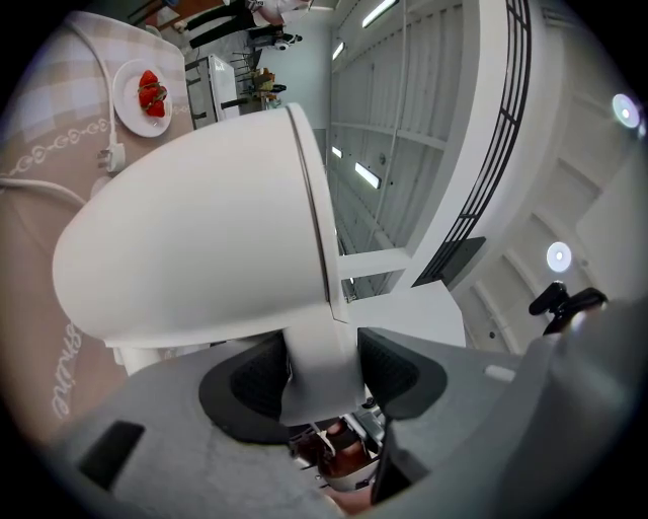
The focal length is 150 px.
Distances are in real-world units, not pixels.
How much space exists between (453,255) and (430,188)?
1766 mm

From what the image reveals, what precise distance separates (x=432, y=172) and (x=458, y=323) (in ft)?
9.200

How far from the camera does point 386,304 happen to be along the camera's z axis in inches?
103.12

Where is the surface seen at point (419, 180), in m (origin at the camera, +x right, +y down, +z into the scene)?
(1.375, -1.107, 1.867)

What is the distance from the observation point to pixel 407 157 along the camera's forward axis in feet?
6.443

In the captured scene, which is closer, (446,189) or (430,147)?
(446,189)

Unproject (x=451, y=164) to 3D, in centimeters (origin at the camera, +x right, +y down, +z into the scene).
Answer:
(123.6, -90.7, 110.1)

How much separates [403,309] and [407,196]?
198.5 cm

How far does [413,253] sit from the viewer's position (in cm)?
195.3

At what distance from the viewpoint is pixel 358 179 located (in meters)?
3.891

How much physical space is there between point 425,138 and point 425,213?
0.905 m

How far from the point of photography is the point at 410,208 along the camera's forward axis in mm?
2187

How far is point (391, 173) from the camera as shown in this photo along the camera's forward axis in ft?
8.102

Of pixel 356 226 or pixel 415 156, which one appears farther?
pixel 356 226

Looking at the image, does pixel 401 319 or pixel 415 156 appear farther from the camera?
pixel 401 319

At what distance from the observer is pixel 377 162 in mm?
2824

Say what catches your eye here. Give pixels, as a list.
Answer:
- kettle (204, 243)

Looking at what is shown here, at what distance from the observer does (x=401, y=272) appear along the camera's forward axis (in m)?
2.312
